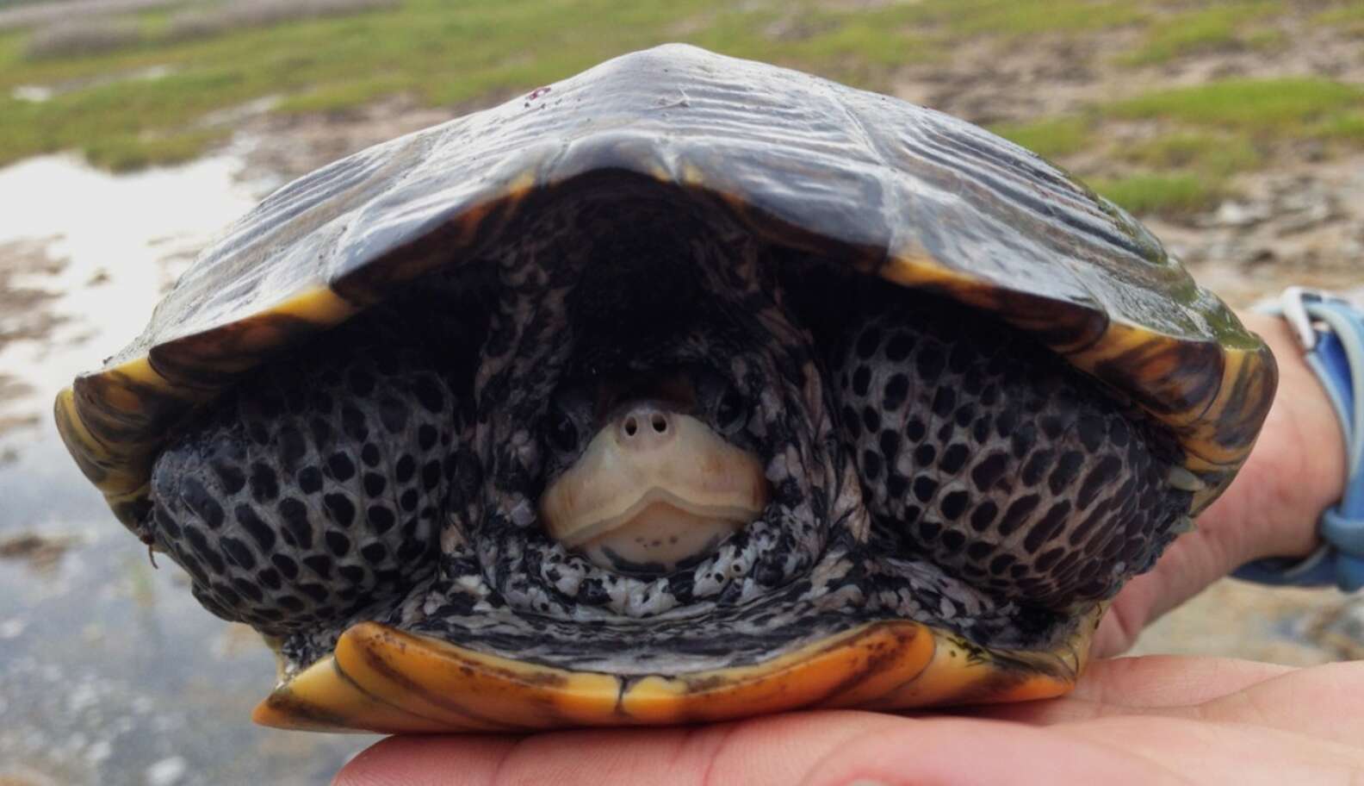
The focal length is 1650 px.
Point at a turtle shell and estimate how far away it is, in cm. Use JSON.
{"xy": [744, 168], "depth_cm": 15.6}
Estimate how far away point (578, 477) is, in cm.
17.3
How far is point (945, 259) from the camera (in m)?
0.156
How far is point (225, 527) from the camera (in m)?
0.174
